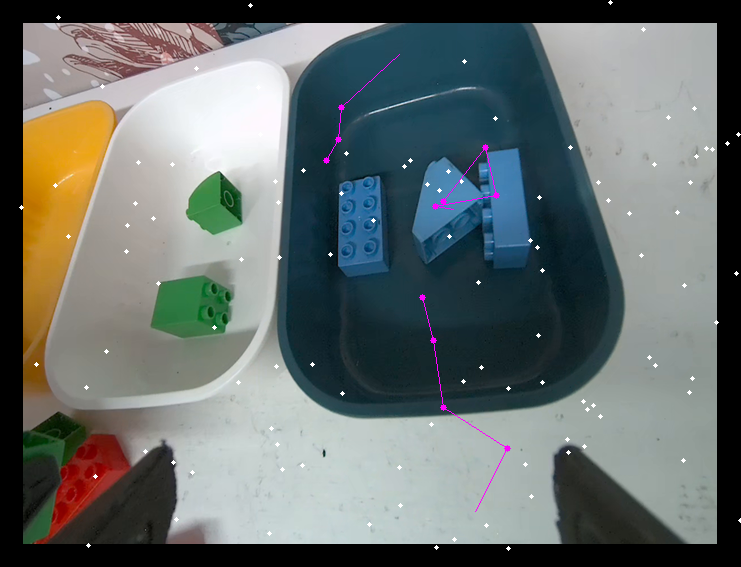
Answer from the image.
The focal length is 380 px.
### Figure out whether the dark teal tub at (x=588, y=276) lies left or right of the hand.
right

